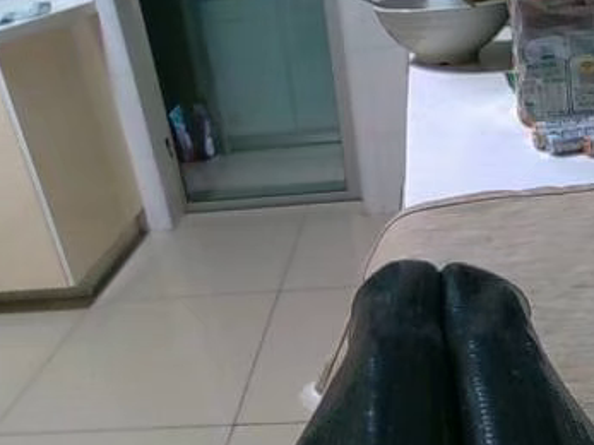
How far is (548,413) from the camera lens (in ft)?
0.206

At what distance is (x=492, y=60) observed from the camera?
736 millimetres

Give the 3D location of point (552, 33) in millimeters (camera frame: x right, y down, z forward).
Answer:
(185, -137, 485)

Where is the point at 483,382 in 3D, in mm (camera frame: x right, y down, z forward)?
(19, 16, 67)

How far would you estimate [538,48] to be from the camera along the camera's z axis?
0.494m

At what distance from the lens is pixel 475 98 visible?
0.618 meters

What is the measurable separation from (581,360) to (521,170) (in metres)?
0.217

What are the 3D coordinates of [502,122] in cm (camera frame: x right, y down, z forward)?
(16.6, -8.0, 54.3)

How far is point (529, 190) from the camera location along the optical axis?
1.315 ft

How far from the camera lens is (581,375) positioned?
242mm

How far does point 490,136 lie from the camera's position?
0.513m

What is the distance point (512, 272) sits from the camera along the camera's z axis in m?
0.320

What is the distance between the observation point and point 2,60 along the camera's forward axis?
156.4 centimetres
